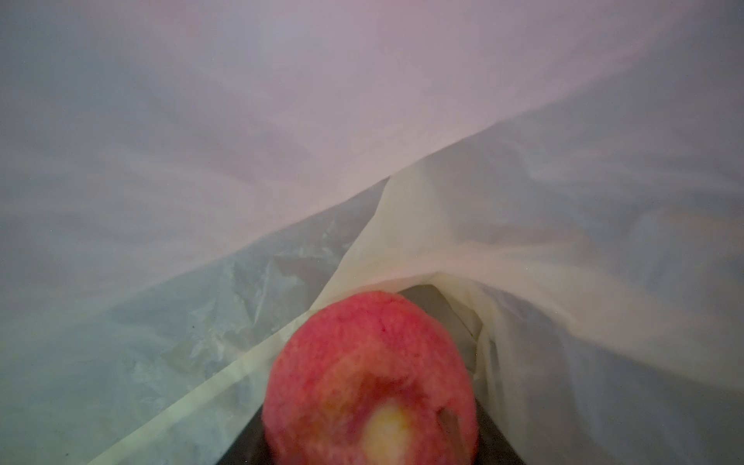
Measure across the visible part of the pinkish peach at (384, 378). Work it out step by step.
True size ≈ 5.6 cm
Opposite edges: (269, 378), (469, 378)
Size in pixels = 469 − 269 = 200 px
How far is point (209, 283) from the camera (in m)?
0.154
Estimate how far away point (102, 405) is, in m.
0.143
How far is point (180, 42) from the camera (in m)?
0.225
